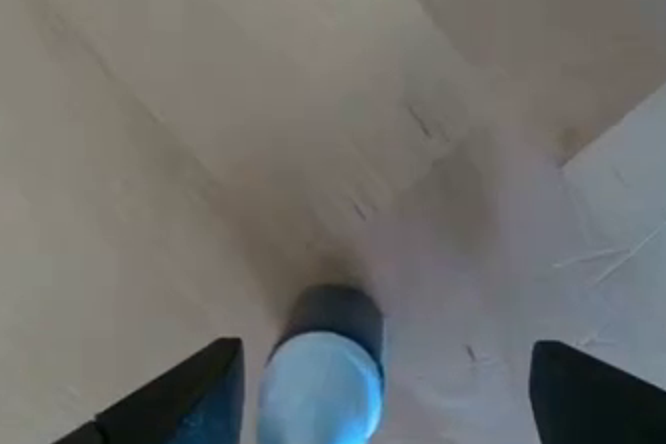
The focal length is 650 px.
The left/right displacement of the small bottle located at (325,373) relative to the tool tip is 12mm to the left.
